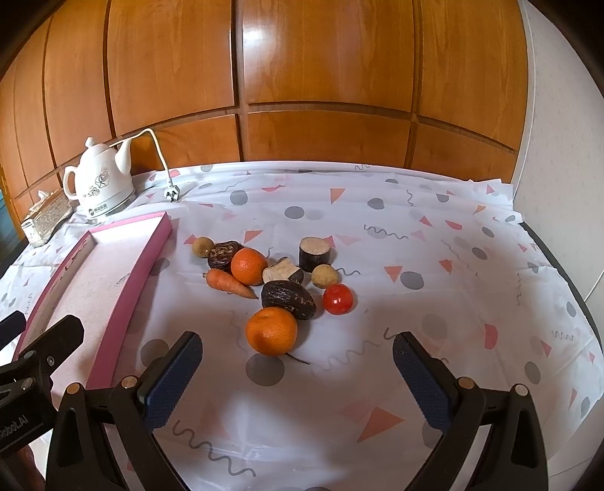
**Question:** I need to know which is nearer the camera, the spot at pixel (345, 247) or the pink tray seen at (132, 275).
**Answer:** The pink tray seen at (132, 275)

**Question:** Distance between the spot at pixel (345, 247) and the dark wrinkled fruit seen at (289, 300) please
Use centimetres.
**Answer:** 13.9 cm

**Question:** What's the camera depth reading for the desk seen at (433, 226)? Use centimetres.
**Answer:** 33.2 cm

**Question:** The dark wrinkled fruit seen at (289, 300) and the spot at pixel (495, 270): which one is nearer to the camera?
**Answer:** The dark wrinkled fruit seen at (289, 300)

**Question:** Along the optical axis, what's the offset from the spot at pixel (167, 399) to the spot at pixel (227, 296)? Use centimetres.
**Answer:** 15.9 cm

**Question:** What's the depth to the spot at pixel (139, 161)? Use centimetres.
**Answer:** 47.0 cm

**Question:** In the actual world, the spot at pixel (495, 270) is how far from the pink tray seen at (132, 275)? Use centimetres.
**Answer:** 47.1 cm

